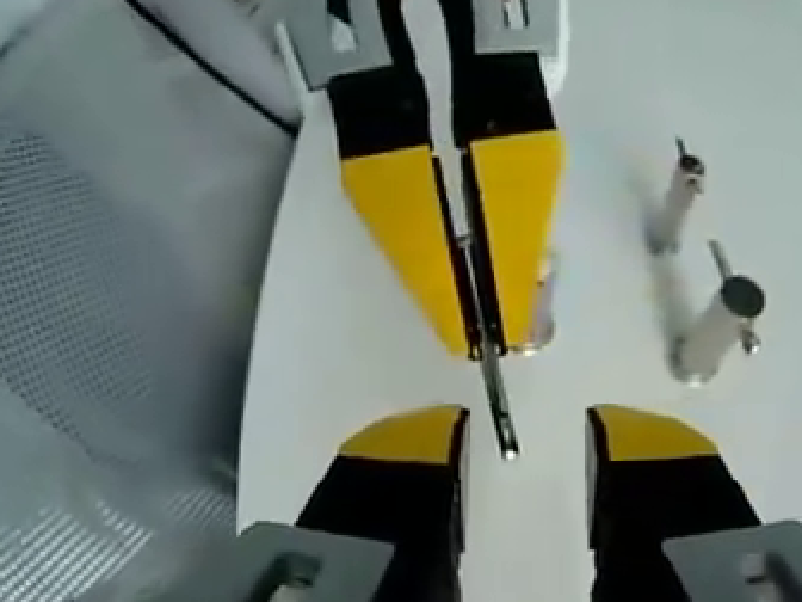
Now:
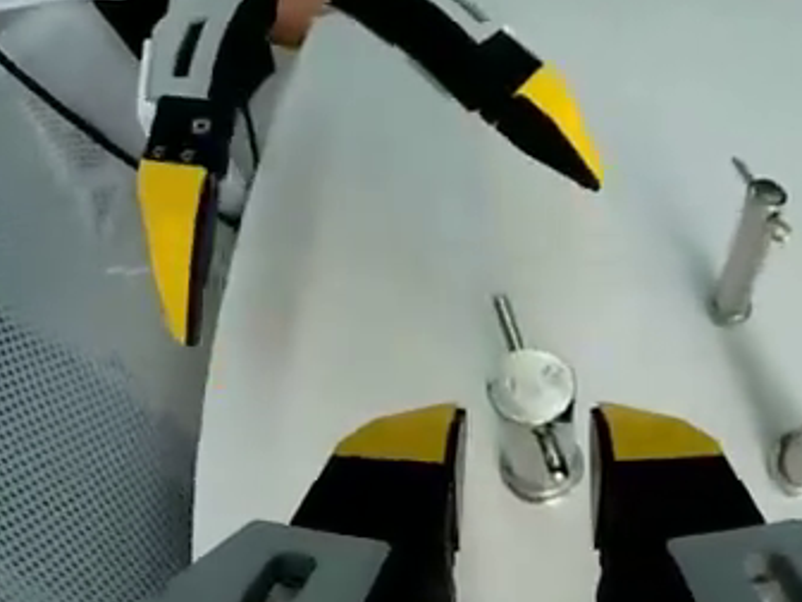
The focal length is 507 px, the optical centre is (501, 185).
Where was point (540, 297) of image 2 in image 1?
hidden
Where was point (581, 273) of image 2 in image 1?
[560, 200]
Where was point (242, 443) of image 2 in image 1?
[299, 294]
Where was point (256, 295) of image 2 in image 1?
[315, 187]
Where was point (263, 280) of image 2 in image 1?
[321, 177]
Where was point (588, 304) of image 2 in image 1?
[562, 223]
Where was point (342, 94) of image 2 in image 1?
hidden
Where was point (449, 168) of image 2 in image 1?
hidden
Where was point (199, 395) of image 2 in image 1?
[254, 263]
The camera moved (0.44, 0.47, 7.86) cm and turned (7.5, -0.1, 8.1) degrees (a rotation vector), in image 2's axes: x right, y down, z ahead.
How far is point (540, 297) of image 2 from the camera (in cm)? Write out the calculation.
Match in image 1: hidden, so can't triangulate
Estimated depth ≈ 20.0 cm
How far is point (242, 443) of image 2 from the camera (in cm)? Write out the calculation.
Match in image 1: (299, 294)
Lens distortion: too large to triangulate
Estimated depth ≈ 15.5 cm
